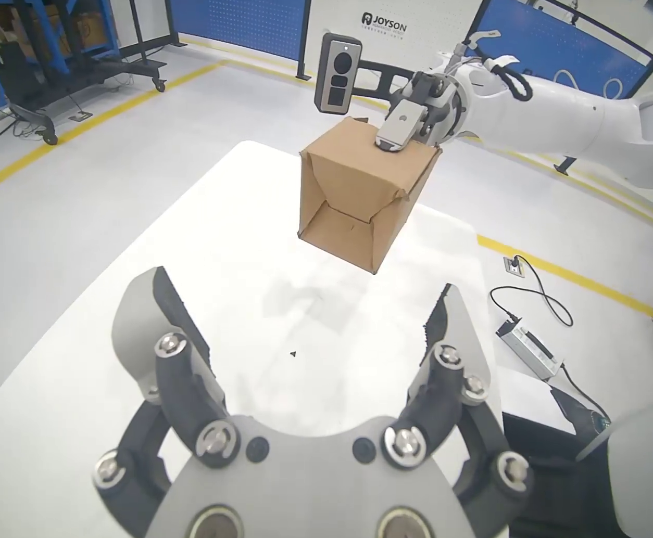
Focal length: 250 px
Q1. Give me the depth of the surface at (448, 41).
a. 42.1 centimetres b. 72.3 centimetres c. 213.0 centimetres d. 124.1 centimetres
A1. c

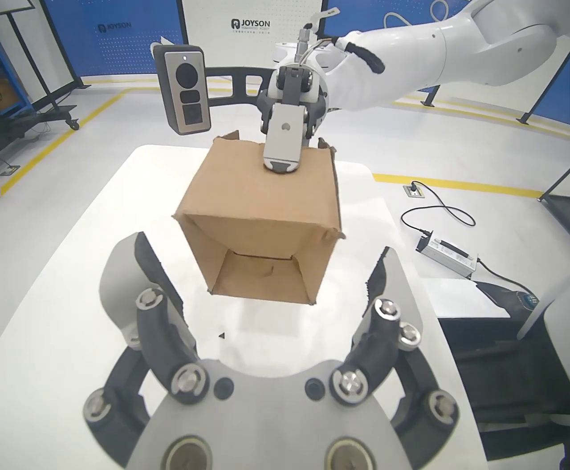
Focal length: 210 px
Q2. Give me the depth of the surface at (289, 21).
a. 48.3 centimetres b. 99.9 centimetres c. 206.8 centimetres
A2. c

